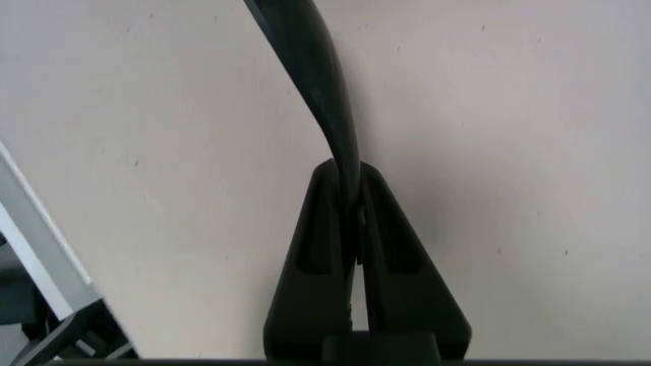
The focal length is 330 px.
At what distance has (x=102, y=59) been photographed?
150 millimetres

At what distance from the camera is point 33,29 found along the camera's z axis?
0.499ft

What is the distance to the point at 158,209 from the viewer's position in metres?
0.153

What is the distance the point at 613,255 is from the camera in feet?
0.452

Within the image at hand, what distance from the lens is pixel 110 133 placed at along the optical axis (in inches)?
5.99

